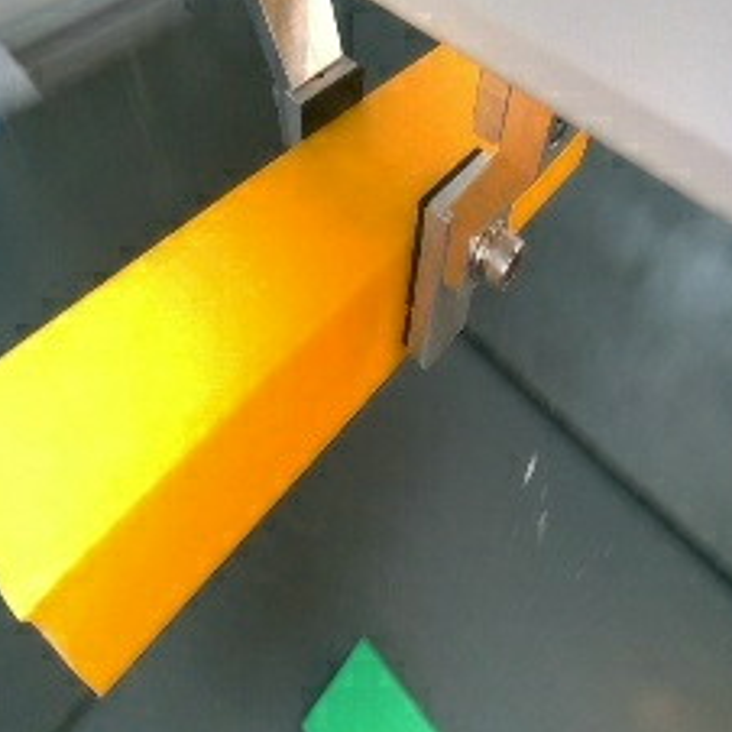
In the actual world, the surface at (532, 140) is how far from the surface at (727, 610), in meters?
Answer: roughly 0.330 meters
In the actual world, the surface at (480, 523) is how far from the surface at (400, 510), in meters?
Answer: roughly 0.054 meters
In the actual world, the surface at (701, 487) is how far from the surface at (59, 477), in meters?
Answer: roughly 0.374 meters
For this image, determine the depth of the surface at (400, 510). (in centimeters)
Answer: 33.6 centimeters or so.
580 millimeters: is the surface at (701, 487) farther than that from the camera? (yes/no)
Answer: no
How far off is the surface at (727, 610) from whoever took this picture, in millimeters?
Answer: Maybe 327 millimeters.
